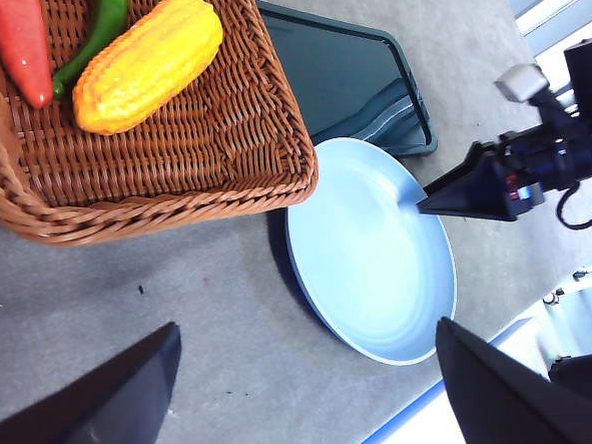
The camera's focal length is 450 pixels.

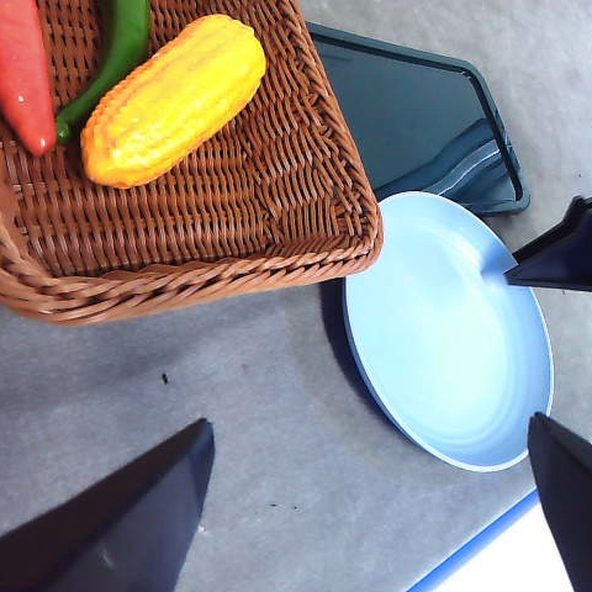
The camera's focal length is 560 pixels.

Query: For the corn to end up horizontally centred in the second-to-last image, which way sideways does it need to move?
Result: Right
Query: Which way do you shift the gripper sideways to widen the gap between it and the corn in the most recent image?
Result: Right
